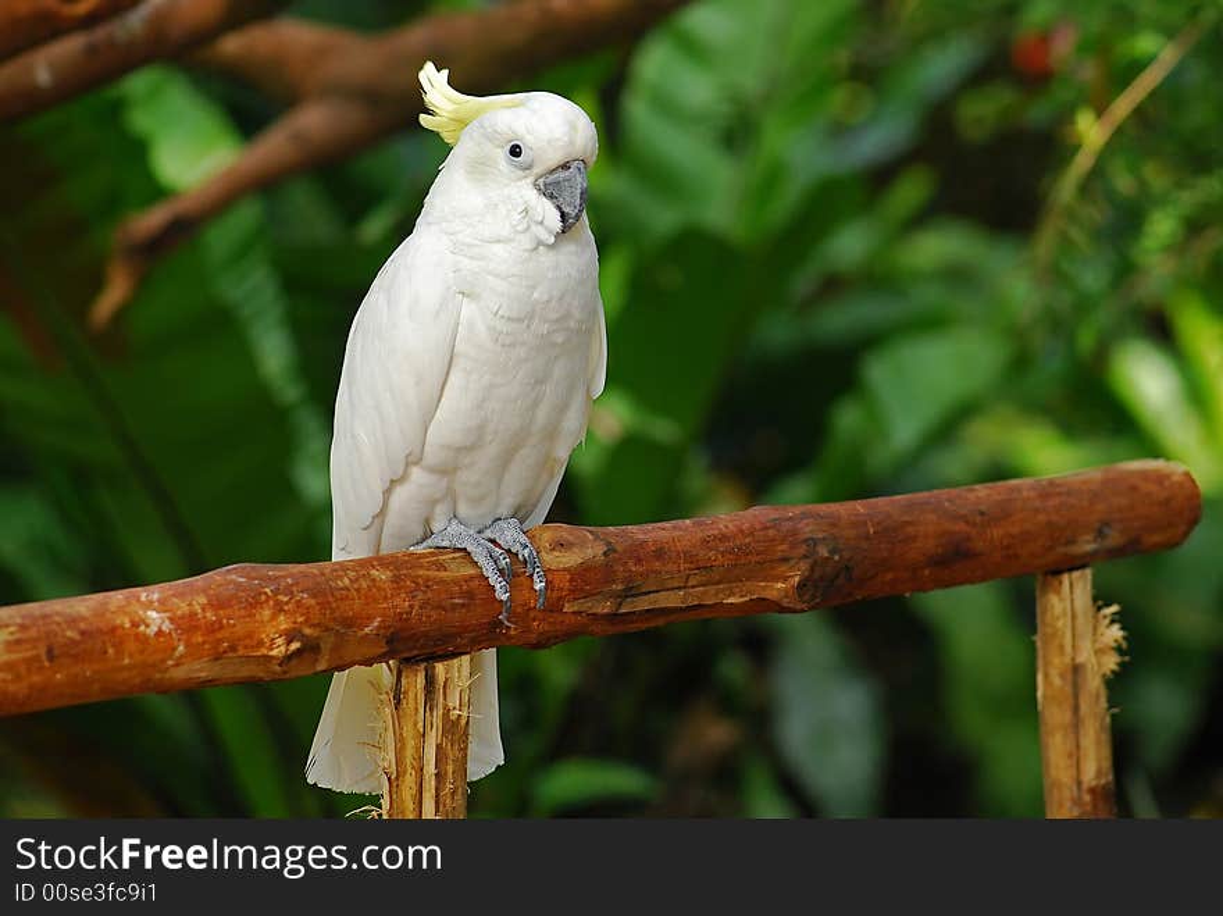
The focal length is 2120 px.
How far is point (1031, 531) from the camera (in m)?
1.218
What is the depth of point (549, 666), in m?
1.707
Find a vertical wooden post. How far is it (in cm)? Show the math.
Position in the image: (1073, 698)
Endpoints: (1062, 573), (1081, 815)
Size in pixels = √((1081 − 1062)² + (815 − 573)²) = 243 px
Real size ≈ 14.2 cm
Depth = focal length × real size / size in pixels = 2120 × 14.2 / 243 = 123.9 cm
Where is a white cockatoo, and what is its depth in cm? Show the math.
Position in the image: (467, 380)
Endpoints: (373, 791), (534, 96)
Size in pixels = √((534 − 373)² + (791 − 96)²) = 713 px
Real size ≈ 36.3 cm
Depth = focal length × real size / size in pixels = 2120 × 36.3 / 713 = 107.9 cm
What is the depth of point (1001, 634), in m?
1.858
